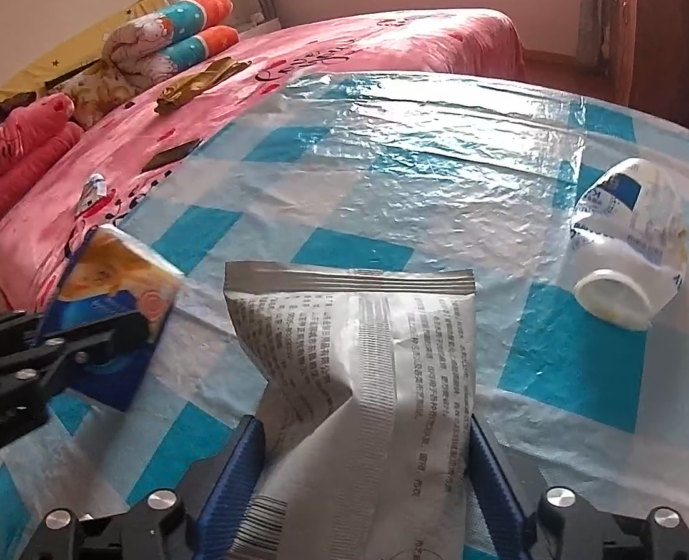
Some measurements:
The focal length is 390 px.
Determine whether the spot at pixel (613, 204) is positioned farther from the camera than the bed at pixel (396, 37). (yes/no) no
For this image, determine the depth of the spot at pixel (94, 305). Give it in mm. about 146 millimetres
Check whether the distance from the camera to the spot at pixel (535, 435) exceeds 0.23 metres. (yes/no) no
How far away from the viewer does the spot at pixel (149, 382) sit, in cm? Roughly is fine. about 16 centimetres
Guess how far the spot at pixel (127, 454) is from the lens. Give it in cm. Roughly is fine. about 14 centimetres
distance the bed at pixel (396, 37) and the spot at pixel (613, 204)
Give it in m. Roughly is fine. about 0.97 metres
